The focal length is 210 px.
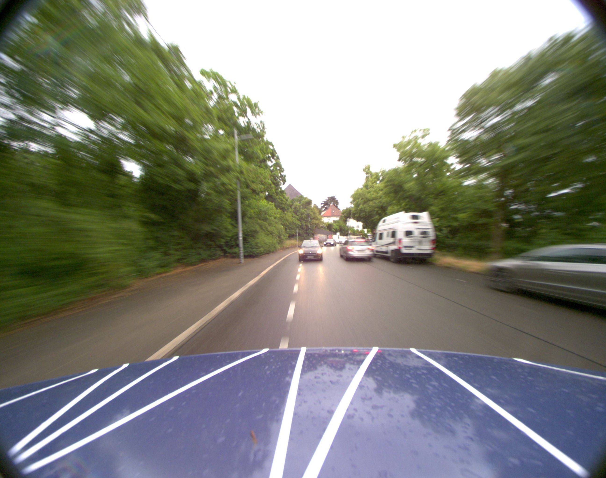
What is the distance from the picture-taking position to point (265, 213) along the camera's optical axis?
28212 millimetres

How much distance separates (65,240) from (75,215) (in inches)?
30.6

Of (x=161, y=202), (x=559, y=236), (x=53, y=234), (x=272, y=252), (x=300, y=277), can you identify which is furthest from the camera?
(x=272, y=252)

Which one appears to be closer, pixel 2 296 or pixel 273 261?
pixel 2 296

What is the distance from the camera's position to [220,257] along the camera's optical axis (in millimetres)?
15467

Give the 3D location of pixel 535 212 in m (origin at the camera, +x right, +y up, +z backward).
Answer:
(15.93, 1.97, -14.68)

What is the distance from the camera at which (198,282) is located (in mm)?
8106

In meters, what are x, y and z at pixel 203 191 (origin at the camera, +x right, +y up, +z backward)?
(-4.50, 2.25, -9.51)

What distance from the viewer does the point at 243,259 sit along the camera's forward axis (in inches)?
628

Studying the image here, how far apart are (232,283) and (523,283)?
27.5 feet

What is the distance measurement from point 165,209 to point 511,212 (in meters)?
21.3

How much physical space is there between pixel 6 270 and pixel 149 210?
251 inches

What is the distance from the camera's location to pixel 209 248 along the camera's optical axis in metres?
14.8

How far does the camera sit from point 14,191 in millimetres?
5497

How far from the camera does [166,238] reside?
10237mm

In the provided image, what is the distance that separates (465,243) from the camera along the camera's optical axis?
18.0m

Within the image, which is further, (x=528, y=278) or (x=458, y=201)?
(x=458, y=201)

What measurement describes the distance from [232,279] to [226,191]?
4060 mm

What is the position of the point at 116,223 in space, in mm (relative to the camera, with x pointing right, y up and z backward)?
(-6114, 591, -6929)

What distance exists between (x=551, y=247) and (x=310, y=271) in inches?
469

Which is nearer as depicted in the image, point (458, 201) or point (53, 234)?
point (53, 234)

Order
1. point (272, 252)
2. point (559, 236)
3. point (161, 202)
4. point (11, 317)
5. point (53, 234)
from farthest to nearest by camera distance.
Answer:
1. point (272, 252)
2. point (559, 236)
3. point (161, 202)
4. point (53, 234)
5. point (11, 317)

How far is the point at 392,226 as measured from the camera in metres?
13.4
